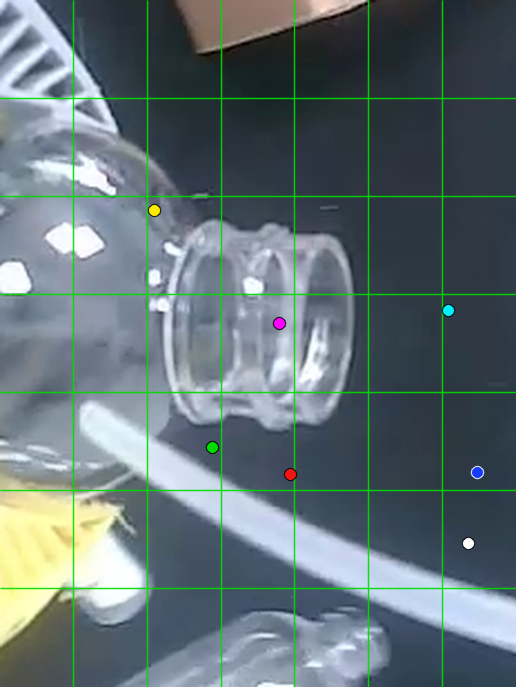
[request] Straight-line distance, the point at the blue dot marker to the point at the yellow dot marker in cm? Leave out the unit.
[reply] 29.4
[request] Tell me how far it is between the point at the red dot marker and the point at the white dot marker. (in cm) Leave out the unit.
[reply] 9.1
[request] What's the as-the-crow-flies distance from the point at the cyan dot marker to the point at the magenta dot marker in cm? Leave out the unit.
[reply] 27.8
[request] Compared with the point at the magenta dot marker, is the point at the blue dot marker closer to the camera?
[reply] no
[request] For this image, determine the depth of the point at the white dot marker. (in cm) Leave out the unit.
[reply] 38.1
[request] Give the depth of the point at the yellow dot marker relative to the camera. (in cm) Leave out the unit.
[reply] 11.2
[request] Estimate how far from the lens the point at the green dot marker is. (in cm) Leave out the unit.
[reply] 31.0
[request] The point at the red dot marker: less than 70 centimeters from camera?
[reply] yes
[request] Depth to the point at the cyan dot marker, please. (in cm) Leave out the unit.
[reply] 37.3
